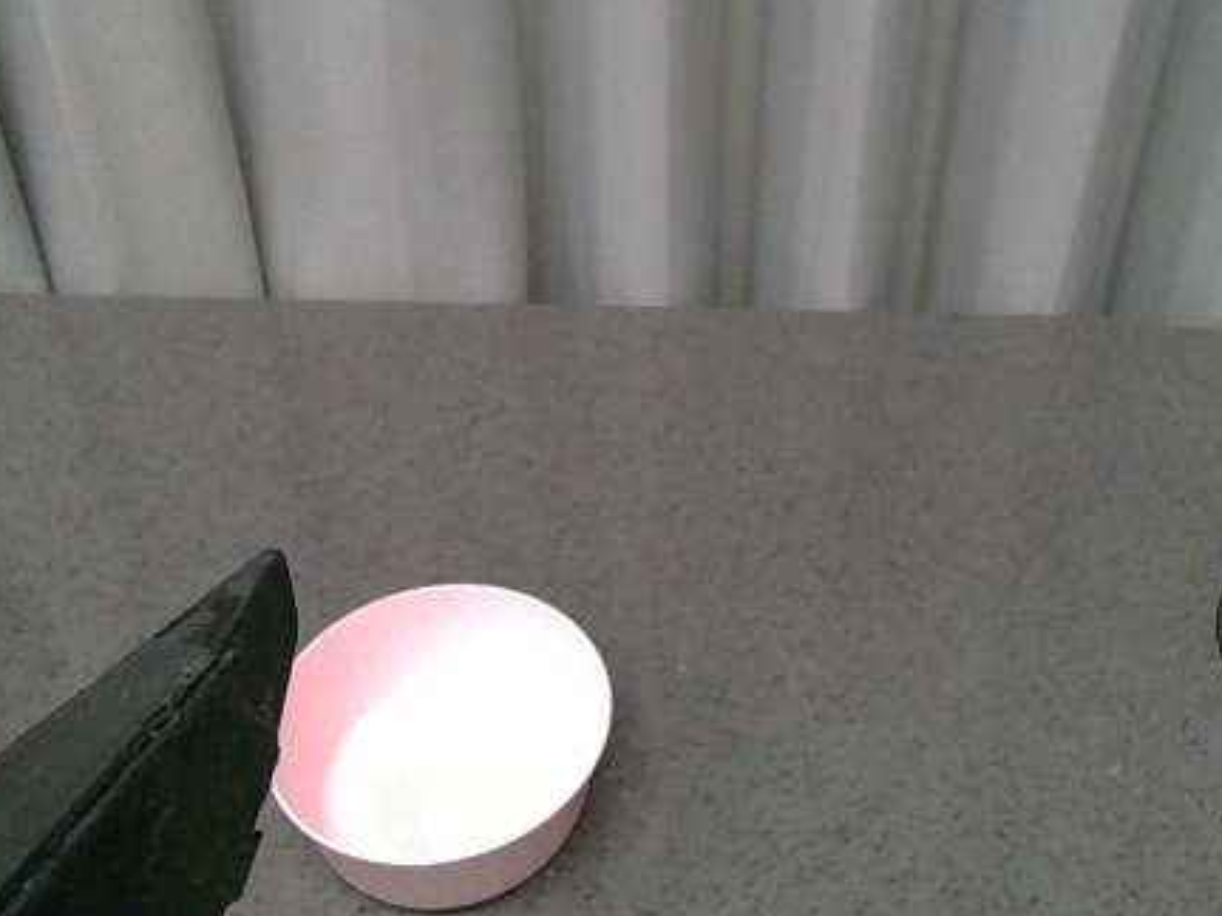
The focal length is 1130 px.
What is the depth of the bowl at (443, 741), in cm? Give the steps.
Actual size ≈ 11.7 cm
Edge pixels: (385, 900), (490, 586)
Size in the image = √((490 - 385)² + (900 - 586)²) = 331 px
Depth = focal length · actual size / size in the image = 1130 · 11.7 / 331 = 39.9 cm
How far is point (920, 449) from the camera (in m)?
0.604
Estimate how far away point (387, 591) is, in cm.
51.1
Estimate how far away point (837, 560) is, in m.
0.528
